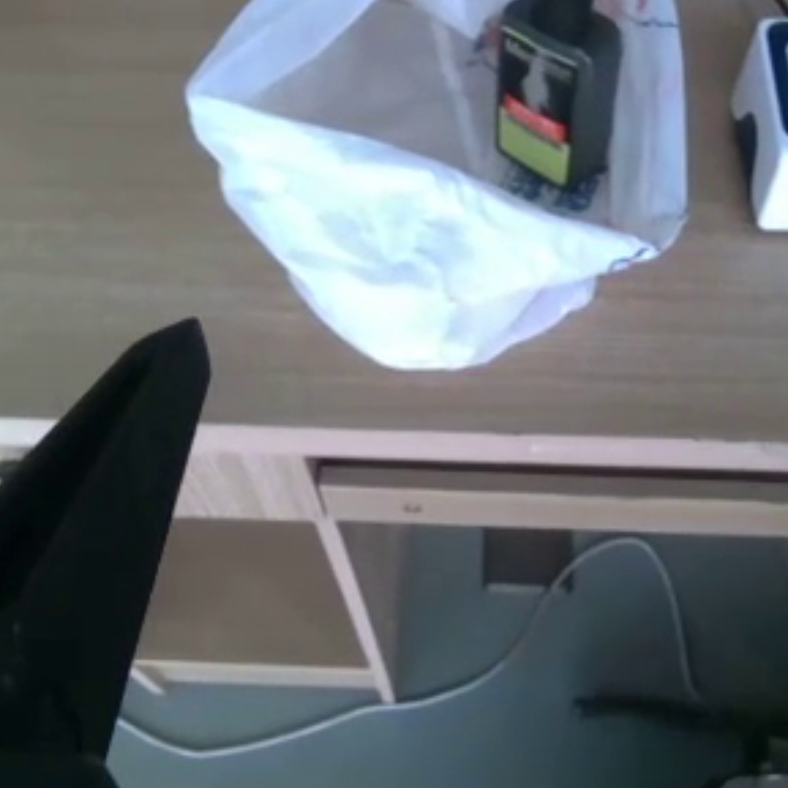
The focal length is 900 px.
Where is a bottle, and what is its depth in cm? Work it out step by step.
Pixel: (557, 36)
Edge pixels: (501, 56), (617, 69)
Apparent size = sqrt((617 - 501)**2 + (69 - 56)**2) = 117 px
Real size ~ 6.3 cm
Distance = focal length * real size / apparent size = 900 * 6.3 / 117 = 48.5 cm
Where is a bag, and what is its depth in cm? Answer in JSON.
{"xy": [443, 254], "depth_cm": 39.4}
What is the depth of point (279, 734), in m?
1.04
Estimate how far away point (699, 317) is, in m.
0.48
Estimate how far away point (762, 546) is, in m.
1.17
